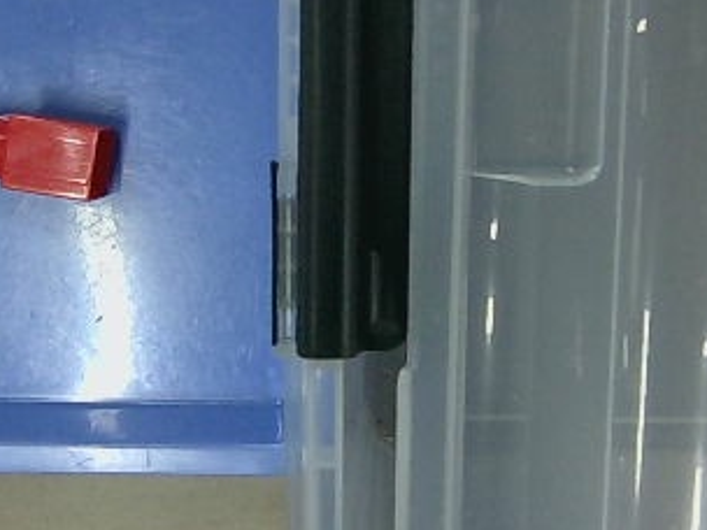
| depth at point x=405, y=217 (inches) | 12 |
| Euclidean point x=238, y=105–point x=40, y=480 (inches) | 8 |
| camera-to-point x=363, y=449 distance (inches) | 13 |
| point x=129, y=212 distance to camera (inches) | 19 |
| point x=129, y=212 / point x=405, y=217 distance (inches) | 8 |
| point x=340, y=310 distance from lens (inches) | 12 |
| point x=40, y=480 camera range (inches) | 19 |
